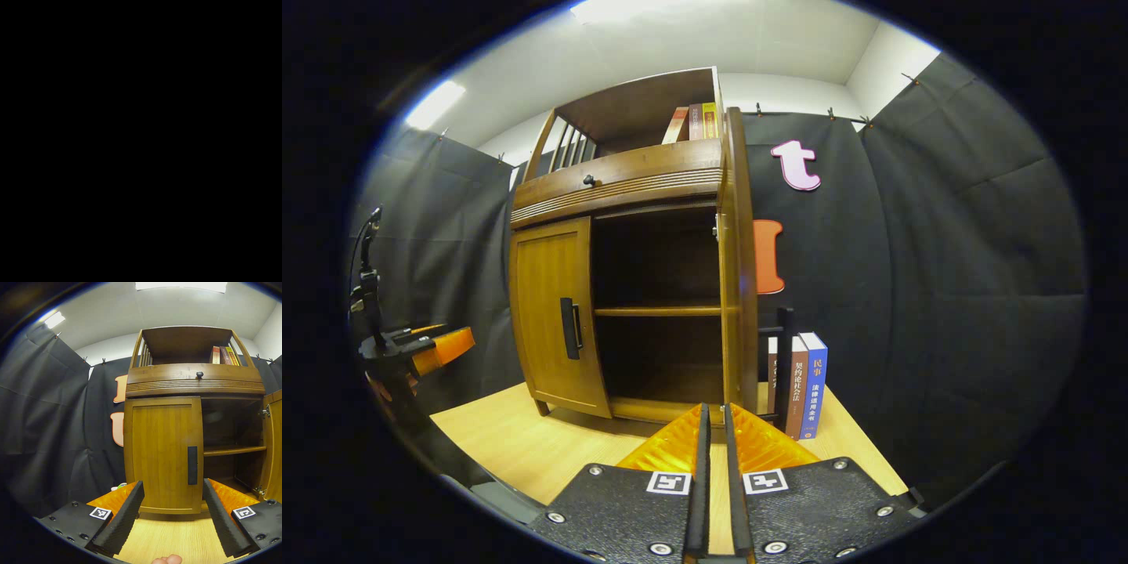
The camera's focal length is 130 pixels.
Between point (126, 421) and the black vertical handle at (192, 465), the one that lies farther from the camera is point (126, 421).
The 3D distance between point (256, 435) and point (148, 489) comes to 21 inches.
Seen from the camera, of point (103, 387) and point (148, 489) the further one is point (103, 387).
Out of point (120, 347) and the wooden shoe cabinet at (194, 384), the one further from the camera is point (120, 347).
